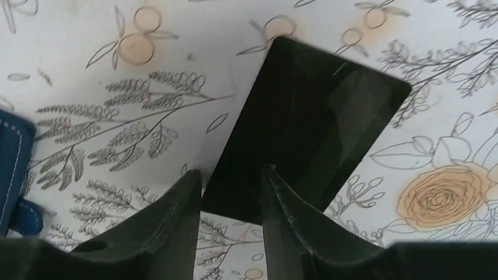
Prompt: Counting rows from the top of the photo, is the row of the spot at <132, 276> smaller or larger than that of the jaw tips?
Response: larger

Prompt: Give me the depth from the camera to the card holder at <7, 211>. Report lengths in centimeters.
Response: roughly 15.2 cm

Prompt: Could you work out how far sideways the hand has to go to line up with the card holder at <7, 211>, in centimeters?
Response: left by 9.4 cm

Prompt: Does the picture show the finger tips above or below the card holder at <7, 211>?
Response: above

